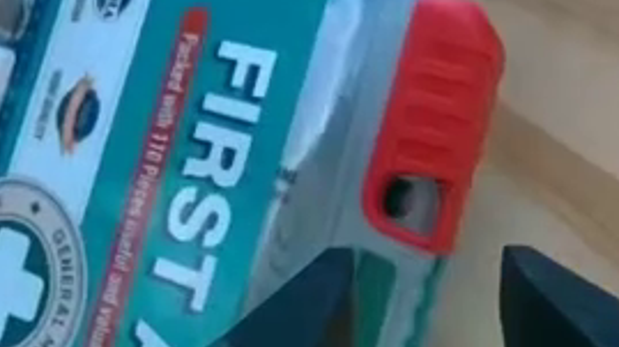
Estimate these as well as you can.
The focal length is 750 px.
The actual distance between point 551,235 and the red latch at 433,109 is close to 4.3 cm.
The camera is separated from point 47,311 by 12.7 cm.
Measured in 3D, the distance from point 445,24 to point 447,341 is 6.4 cm.
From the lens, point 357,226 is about 11.3 cm away.
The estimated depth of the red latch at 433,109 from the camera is 11.0 cm.
